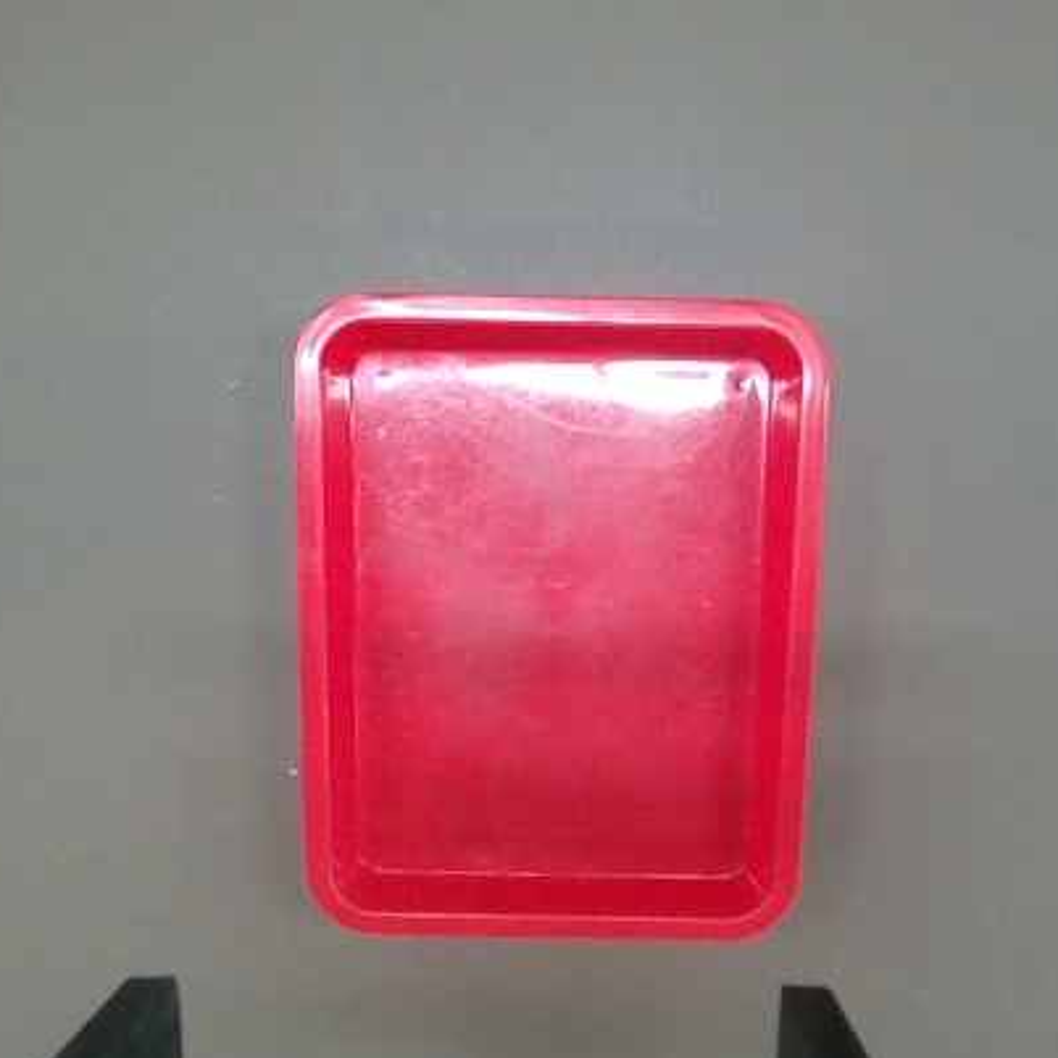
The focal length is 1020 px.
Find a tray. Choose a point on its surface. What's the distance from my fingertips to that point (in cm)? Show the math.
Where the fingertips would meet: pixel (489, 1006), depth: about 16.4 cm
Tray: pixel (564, 493), depth: about 53.7 cm
Forward = object depth - fingertip depth = 53.7 - 16.4 = 37.3 cm
Right of the fingertips: about 1.5 cm
Down from the fingertips: about -13.5 cm
Total distance = sqrt(forward^2 + right^2 + down^2) = sqrt(37.3^2 + 1.5^2 + (-13.5)^2) = 39.7 cm
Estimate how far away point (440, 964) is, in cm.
58.2
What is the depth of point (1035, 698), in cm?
55.6
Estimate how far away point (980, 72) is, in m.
0.504
